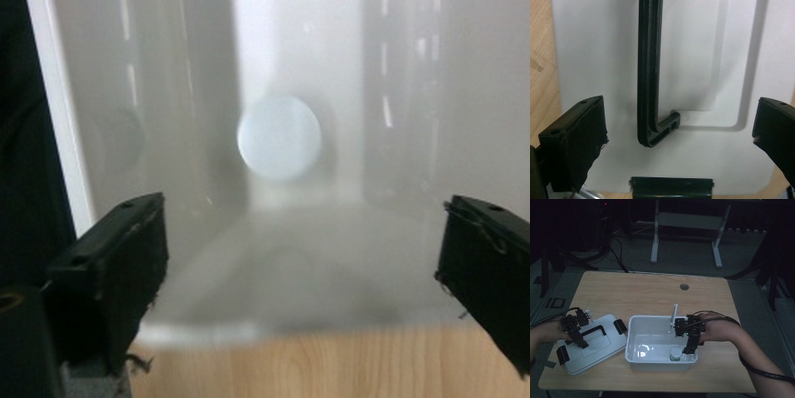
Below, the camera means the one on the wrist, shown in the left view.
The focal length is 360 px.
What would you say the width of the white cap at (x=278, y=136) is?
5.3 cm
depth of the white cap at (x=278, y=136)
22.7 cm
